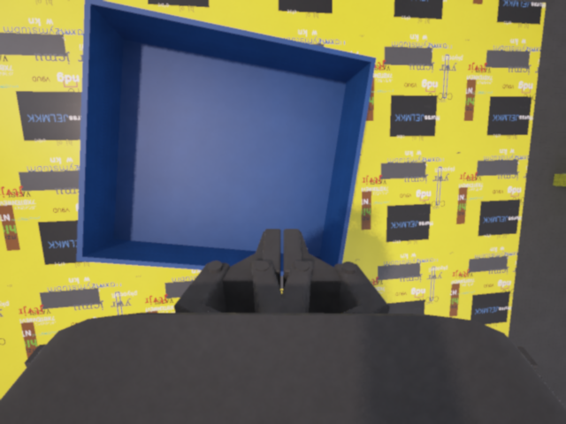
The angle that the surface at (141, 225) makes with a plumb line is 90 degrees.
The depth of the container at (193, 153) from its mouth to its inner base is 9 centimeters.
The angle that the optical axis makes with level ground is 78 degrees.
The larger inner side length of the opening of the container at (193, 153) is 32 centimeters.
